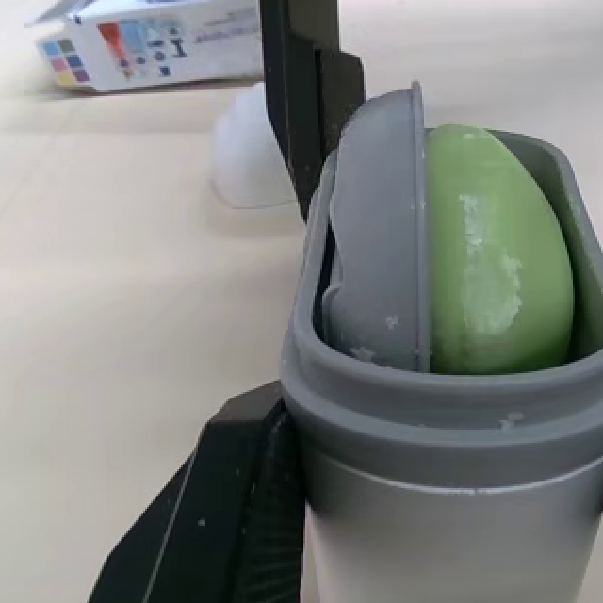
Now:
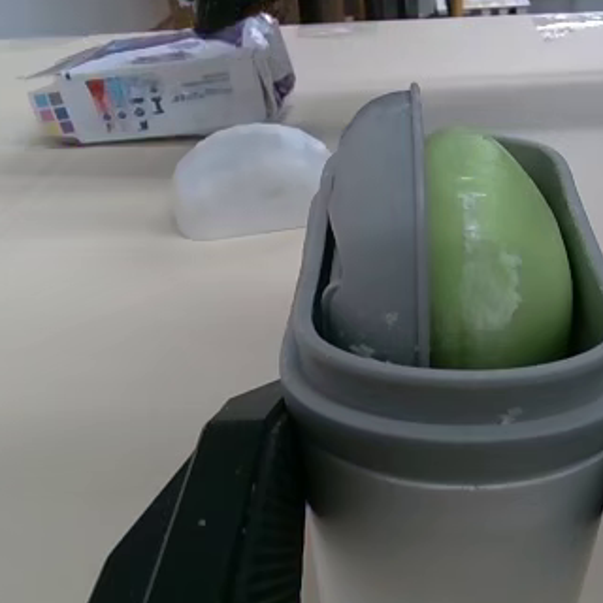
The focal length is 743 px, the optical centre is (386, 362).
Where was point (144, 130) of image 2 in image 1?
[165, 76]
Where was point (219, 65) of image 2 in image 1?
[244, 0]
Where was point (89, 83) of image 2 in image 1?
[101, 27]
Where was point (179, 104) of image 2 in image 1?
[203, 46]
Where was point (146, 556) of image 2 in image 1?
on the gripper
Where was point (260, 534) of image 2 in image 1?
on the gripper
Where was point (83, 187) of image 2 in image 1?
[106, 146]
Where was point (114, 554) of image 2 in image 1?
on the gripper
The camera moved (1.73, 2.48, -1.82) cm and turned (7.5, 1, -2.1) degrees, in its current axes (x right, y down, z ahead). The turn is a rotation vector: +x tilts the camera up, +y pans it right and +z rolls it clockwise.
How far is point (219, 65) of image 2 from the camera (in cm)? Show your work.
Match in image 1: (244, 0)
Lens distortion: small
With the camera's turn undone = (244, 0) rotated by (-7.5, -1, 2.1) degrees = (249, 108)
Parallax in y = 108 - 65 = 43 px
Pixels from centre = 108 - 362 = -254 px
Depth = (focal length · move down - pixels from centre · move ahead) / parallax = (743 · 2.48 - (-254) · (-1.82)) / 43 = (1842.64 - 462.28) / 43 = 1380.36 / 43 = 32.1 cm
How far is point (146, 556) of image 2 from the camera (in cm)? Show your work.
Match in image 1: it moves with the camera, so can't triangulate
Depth ≈ 6.6 cm
